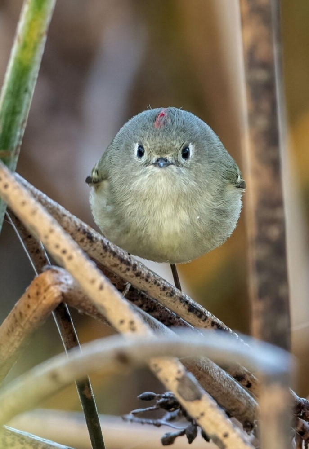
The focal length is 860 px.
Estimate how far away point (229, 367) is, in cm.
23.5
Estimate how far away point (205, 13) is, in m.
0.411
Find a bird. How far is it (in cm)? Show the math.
Position in the image: (167, 188)
Opposite edges: (136, 115), (196, 257)
Apparent size = √((196 - 136)² + (257 - 115)²) = 154 px
Real size ≈ 5.6 cm
Distance = focal length × real size / apparent size = 860 × 5.6 / 154 = 31.3 cm
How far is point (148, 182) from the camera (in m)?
0.302
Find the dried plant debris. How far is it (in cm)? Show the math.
Position in the image: (167, 417)
Opposite edges: (138, 398), (209, 439)
Apparent size = √((209 - 138)² + (439 - 398)²) = 82 px
Real size ≈ 2.5 cm
Distance = focal length × real size / apparent size = 860 × 2.5 / 82 = 26.2 cm
